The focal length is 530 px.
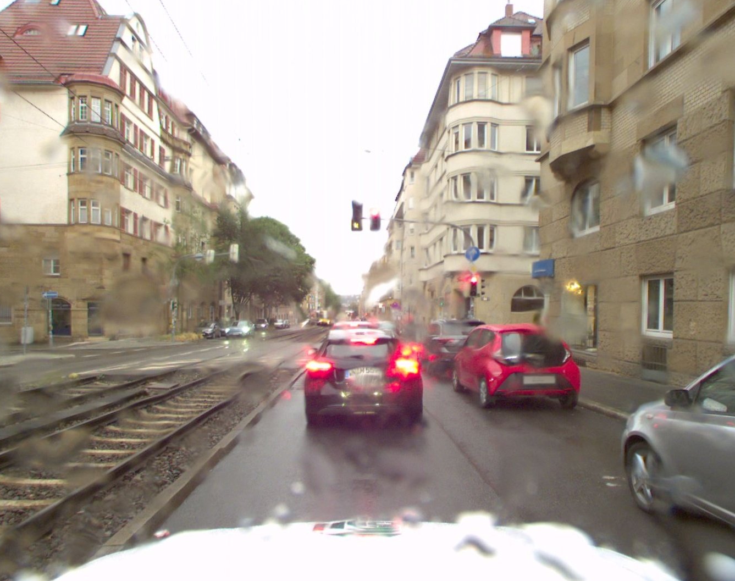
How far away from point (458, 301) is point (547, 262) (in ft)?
56.9

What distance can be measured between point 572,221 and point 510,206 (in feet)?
60.4

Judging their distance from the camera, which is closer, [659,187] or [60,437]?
[60,437]

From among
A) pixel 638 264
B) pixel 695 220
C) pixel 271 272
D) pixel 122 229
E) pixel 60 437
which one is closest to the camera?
pixel 60 437

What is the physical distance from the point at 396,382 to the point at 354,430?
900mm

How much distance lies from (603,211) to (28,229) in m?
34.2

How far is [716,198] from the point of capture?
10.3 m

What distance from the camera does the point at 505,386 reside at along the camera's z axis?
29.9 ft

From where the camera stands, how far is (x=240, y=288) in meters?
57.4

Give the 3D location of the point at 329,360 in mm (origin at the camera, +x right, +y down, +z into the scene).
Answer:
(-579, 1018, 7673)

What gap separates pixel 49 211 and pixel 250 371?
998 inches

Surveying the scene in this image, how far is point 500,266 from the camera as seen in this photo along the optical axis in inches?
1367

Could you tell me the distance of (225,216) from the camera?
184 feet

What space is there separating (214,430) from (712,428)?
6.09 metres

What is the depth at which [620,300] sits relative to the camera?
13757 mm

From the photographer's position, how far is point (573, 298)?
17.4 meters

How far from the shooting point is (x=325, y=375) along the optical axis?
764cm

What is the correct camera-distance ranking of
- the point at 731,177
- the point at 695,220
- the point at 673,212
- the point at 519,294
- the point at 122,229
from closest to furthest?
the point at 731,177 < the point at 695,220 < the point at 673,212 < the point at 122,229 < the point at 519,294

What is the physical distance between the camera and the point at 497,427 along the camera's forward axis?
29.2ft

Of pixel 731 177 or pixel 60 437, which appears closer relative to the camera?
pixel 60 437

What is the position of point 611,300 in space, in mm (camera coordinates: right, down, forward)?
(6353, 311, 14238)

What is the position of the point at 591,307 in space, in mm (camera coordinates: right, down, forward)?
(7820, 637, 19037)

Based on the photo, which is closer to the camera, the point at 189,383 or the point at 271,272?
the point at 189,383
